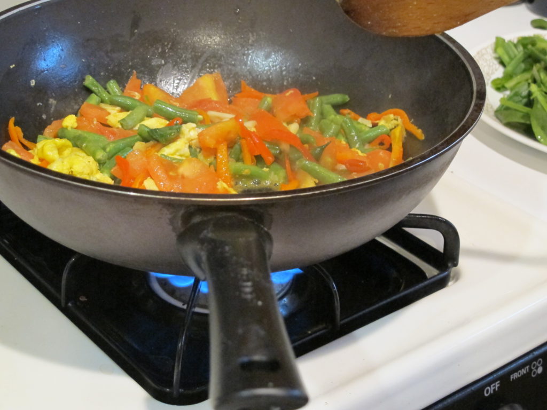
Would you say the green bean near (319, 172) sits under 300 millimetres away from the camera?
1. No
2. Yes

1. No

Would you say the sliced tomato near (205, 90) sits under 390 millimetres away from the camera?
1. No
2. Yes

1. No

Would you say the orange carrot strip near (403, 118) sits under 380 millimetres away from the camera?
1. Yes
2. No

2. No

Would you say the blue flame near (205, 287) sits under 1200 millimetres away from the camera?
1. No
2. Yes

2. Yes

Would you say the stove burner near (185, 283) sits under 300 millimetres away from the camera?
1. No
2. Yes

1. No

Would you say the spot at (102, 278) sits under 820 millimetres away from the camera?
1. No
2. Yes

2. Yes

